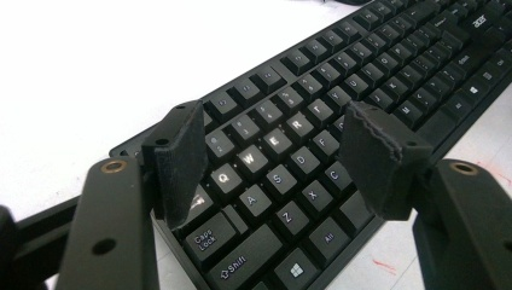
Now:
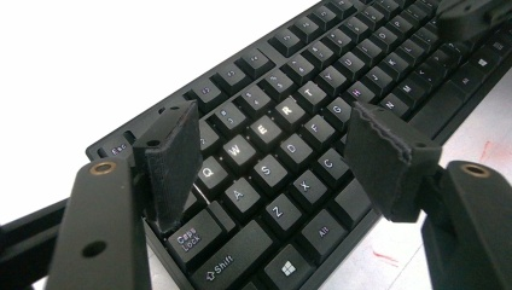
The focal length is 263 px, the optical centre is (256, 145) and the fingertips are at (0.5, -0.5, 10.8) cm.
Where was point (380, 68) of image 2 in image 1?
[382, 90]
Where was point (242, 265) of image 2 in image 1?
[253, 265]
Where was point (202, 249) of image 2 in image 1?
[217, 249]
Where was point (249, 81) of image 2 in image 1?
[262, 96]
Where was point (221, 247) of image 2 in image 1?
[235, 248]
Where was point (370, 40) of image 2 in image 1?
[373, 64]
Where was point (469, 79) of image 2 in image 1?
[461, 104]
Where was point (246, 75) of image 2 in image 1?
[260, 90]
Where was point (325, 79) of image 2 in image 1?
[332, 97]
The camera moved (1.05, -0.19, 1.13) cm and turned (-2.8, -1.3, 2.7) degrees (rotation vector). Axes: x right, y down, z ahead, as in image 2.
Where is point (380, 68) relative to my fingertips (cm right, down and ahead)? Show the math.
Same point in image 1: (382, 90)
Lens distortion: small
Without the rotation = (382, 90) rotated by (2.8, 1.3, -2.7) degrees = (388, 70)
Shift in x = 388 − 380 = 8 px, too small to triangulate
Depth ≈ 17.0 cm
Right of the camera = (x − centre x) × depth ÷ focal length = (380 − 256) × 17.0 ÷ 263 = 8.0 cm
Down from the camera = (y − centre y) × depth ÷ focal length = (68 − 145) × 17.0 ÷ 263 = -5.0 cm
Offset = (right, down, depth) − fingertips = (8.0, -5.0, 17.0) − (0.5, -0.5, 10.8) = (7.5, -4.5, 6.2) cm
Between the fingers? no
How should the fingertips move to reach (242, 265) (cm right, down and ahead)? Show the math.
Same point in image 1: (253, 265)
Lens distortion: small
Without the rotation = (253, 265) rotated by (2.8, 1.3, -2.7) degrees = (264, 250)
Shift in x = 264 − 242 = 22 px
Pixels from centre = 264 − 256 = 8 px
Depth = (focal length × move right − pixels from centre × move ahead) ÷ shift = (263 × 1.05 − 8 × 1.13) ÷ 22 = (276.15 − 9.04) ÷ 22 = 267.11 ÷ 22 = 12.1 cm
Right of the camera = (x − centre x) × depth ÷ focal length = (242 − 256) × 12.1 ÷ 263 = -0.6 cm
Down from the camera = (y − centre y) × depth ÷ focal length = (265 − 145) × 12.1 ÷ 263 = 5.5 cm
Offset = (right, down, depth) − fingertips = (-0.6, 5.5, 12.1) − (0.5, -0.5, 10.8) = (-1.1, 6.0, 1.3) cm
Between the fingers? no
